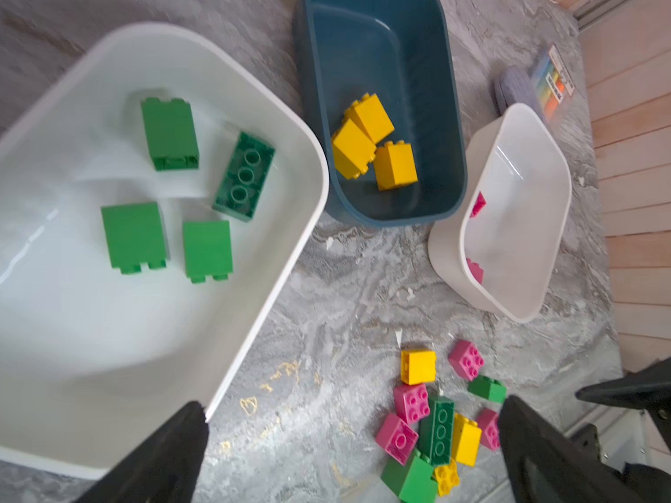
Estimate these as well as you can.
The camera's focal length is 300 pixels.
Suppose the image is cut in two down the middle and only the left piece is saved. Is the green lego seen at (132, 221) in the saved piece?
yes
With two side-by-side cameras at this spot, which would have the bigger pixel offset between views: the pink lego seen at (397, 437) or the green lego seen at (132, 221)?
the green lego
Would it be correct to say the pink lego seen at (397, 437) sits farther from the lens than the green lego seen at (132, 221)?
yes
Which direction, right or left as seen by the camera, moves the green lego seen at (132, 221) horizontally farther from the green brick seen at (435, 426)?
left
